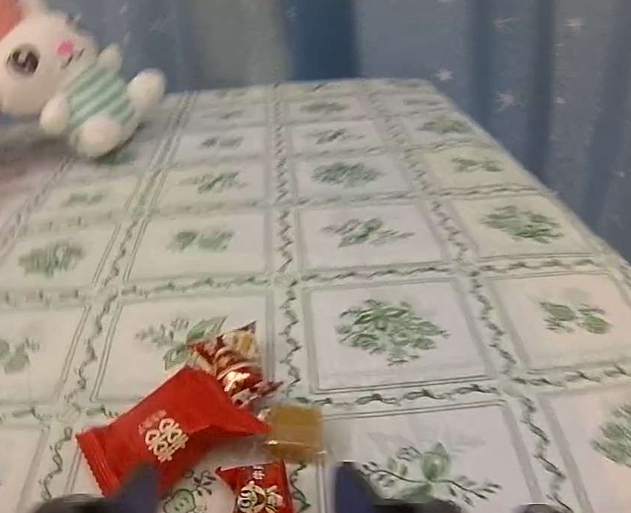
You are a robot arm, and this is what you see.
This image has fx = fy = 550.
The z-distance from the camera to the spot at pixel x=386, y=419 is 0.23 m.
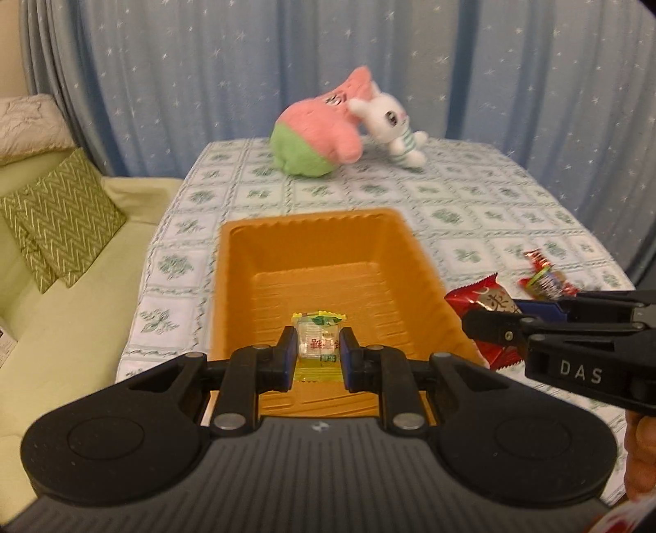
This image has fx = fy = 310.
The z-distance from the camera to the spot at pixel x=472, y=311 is 0.17 m.
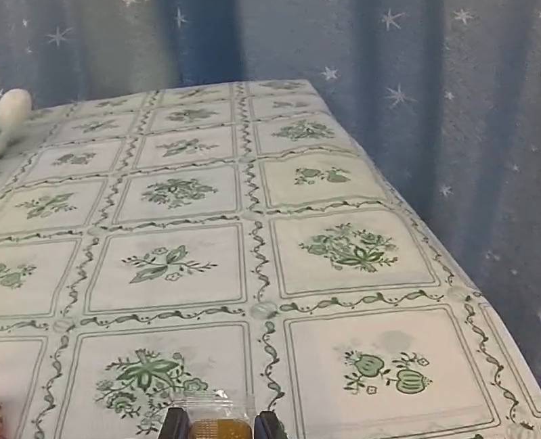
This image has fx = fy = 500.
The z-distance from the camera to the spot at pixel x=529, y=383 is 0.20 m.
